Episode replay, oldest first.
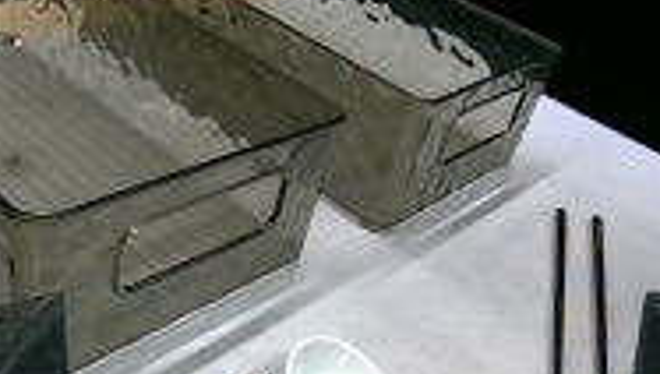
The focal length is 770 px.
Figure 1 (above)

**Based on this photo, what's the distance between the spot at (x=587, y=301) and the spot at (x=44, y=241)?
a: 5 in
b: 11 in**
b

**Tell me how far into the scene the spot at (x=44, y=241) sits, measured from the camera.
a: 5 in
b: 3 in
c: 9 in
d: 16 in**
c

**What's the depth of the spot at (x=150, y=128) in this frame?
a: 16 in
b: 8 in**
a

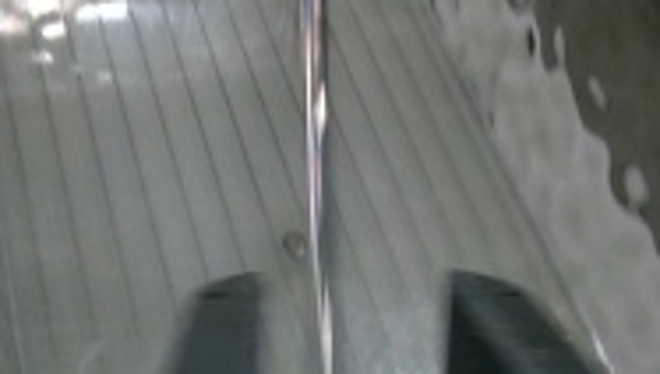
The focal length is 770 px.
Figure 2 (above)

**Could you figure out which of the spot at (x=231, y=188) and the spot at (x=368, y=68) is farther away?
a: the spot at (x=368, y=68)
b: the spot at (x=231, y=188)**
a

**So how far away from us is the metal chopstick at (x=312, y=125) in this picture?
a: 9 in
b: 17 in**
a

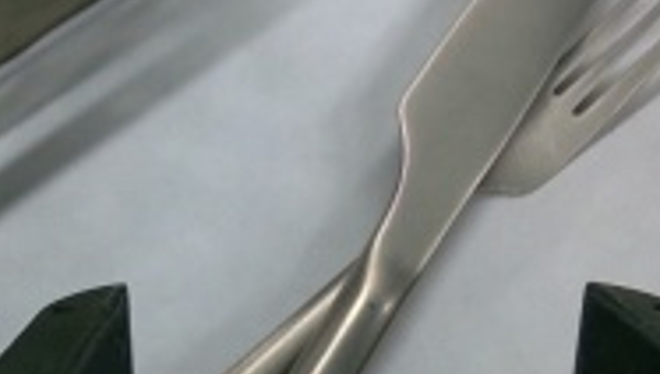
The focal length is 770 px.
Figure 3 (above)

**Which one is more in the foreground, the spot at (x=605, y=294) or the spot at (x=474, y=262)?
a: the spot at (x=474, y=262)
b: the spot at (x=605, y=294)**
b

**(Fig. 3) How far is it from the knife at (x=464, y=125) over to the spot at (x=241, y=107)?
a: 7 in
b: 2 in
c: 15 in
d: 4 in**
b

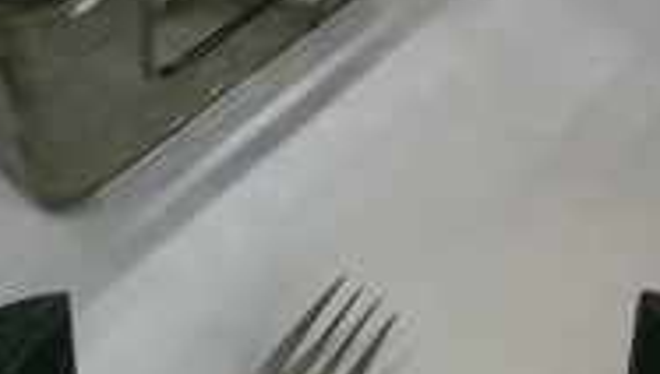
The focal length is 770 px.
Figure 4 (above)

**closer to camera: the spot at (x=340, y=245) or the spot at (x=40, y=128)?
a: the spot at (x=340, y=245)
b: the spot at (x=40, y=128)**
b

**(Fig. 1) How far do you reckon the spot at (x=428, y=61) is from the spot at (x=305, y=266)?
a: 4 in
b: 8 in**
b

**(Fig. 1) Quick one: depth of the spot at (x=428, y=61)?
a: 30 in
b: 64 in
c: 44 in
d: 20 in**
d

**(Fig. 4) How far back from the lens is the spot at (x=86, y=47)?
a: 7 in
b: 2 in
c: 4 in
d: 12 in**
a

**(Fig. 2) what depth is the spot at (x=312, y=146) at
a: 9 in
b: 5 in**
a

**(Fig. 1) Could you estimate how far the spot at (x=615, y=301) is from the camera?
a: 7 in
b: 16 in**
b

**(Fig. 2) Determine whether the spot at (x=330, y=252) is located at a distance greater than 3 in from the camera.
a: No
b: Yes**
b

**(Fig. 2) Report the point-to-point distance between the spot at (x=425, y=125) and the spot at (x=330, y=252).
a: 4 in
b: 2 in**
b

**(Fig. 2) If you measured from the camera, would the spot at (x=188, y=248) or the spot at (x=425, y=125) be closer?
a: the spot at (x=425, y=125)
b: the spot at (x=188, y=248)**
b

